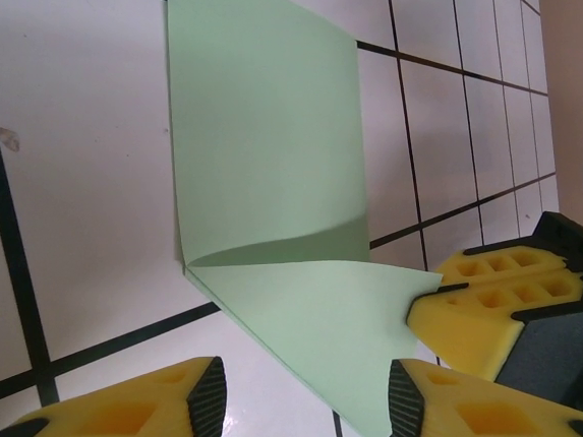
### Distance of point (x=130, y=283) from the lens?
4.5 in

### In the actual world, point (x=280, y=67) is how far from point (x=299, y=242)?
2.8 in

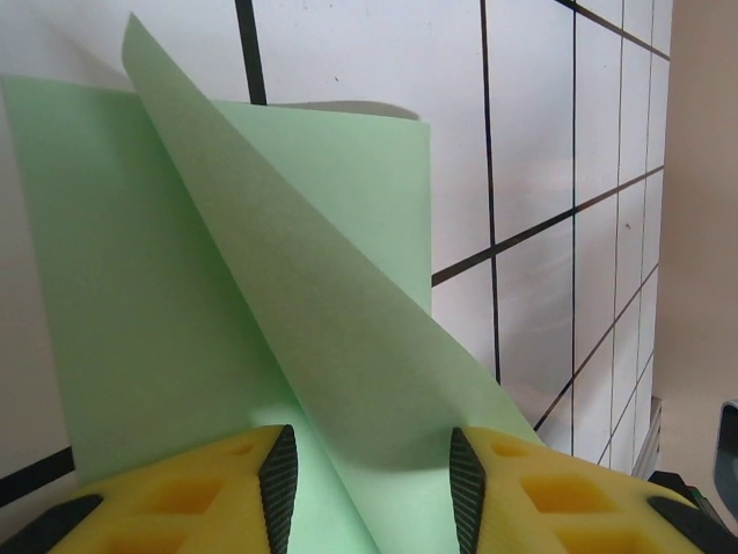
### Distance of point (x=496, y=422) from the lens?
4.5 in

### In the actual world, point (x=417, y=440) is how far from point (x=455, y=250)?
2.7 in

